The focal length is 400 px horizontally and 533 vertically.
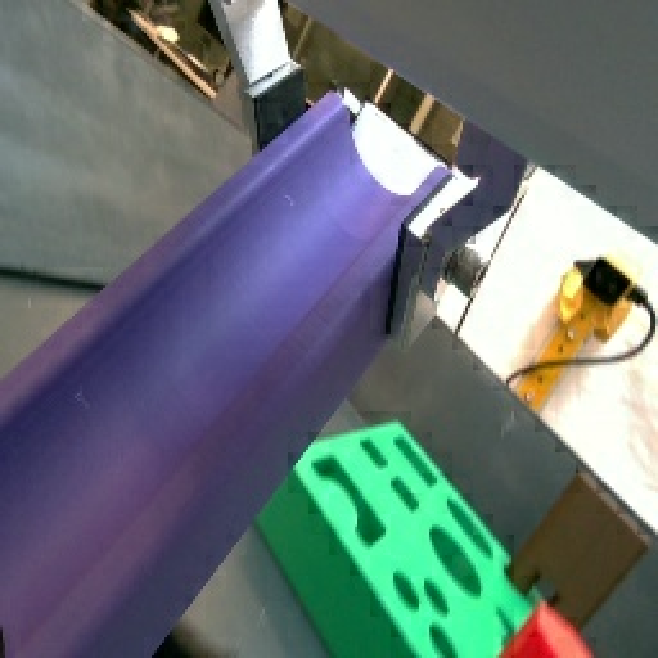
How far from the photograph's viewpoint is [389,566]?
0.272 meters

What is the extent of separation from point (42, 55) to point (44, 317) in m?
0.179

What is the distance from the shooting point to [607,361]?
481 millimetres

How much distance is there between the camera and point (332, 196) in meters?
0.217

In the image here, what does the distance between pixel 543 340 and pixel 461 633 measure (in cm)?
38.9

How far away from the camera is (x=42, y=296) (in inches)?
12.53

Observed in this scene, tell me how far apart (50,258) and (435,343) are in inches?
17.31

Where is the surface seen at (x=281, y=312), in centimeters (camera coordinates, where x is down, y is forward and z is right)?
(-0.6, 19.2, -1.9)

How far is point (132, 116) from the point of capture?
421 mm

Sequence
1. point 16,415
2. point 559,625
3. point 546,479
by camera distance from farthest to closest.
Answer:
point 546,479 > point 559,625 > point 16,415

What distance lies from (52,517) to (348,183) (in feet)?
0.580

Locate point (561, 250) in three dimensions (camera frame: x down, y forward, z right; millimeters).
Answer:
(-85, 576, 348)

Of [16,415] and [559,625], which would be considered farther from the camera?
[559,625]

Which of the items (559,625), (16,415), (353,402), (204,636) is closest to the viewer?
(16,415)

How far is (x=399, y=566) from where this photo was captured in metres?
0.279

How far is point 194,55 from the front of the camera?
3.402 m

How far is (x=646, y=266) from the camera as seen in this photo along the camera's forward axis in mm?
523

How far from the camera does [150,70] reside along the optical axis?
17.78 inches

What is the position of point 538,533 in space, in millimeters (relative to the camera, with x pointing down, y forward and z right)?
(142, 367, 200)

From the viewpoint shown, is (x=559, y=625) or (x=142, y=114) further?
(x=142, y=114)

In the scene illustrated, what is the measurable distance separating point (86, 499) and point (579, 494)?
1.241ft

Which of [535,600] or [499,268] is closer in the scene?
[535,600]

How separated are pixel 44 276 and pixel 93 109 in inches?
5.40
